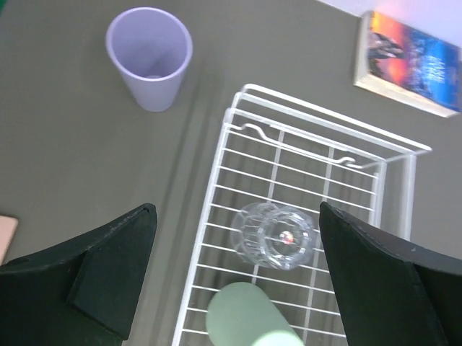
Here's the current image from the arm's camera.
Prompt: Distance between end-effector fingertips and the lilac cup at (148, 42)?
Response: 292 mm

Prompt: Where's the dish rack at (291, 151) relative to the claw, left or right?
Response: right

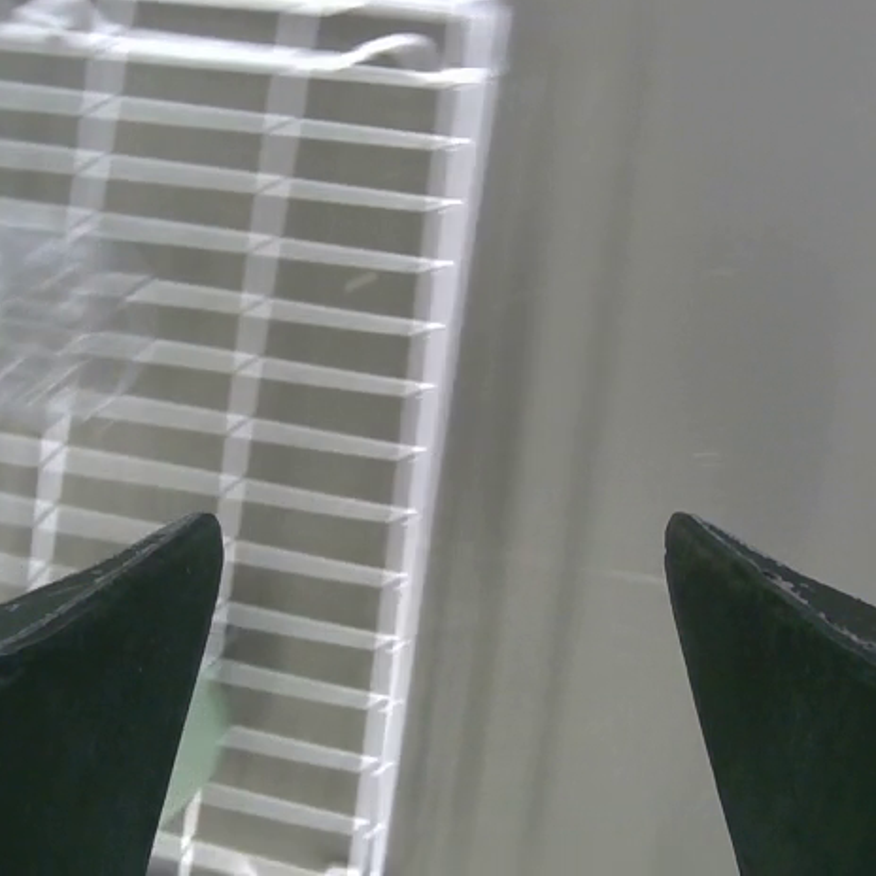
Prompt: Distance between end-effector fingertips and the dish rack at (274, 134)?
Response: 282 mm

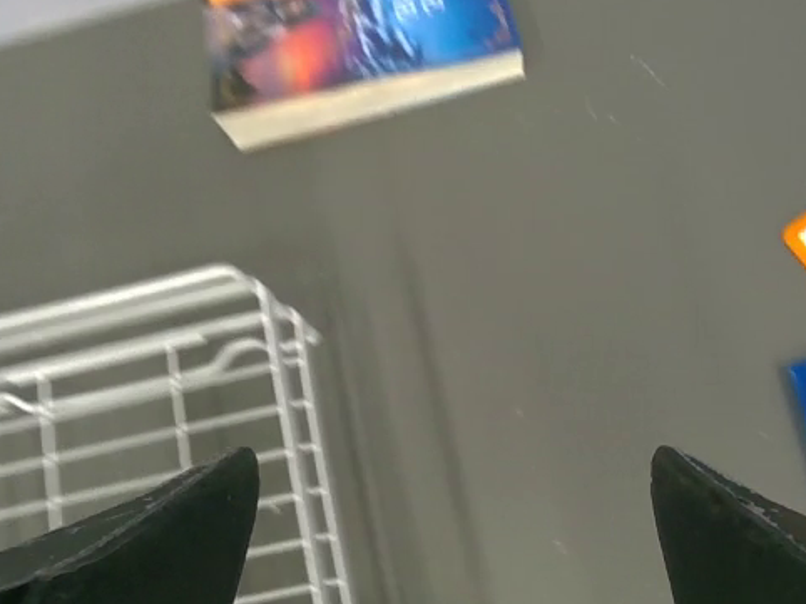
Prompt: Distance between end-effector fingertips and the dish rack at (74, 404)?
Response: 394 mm

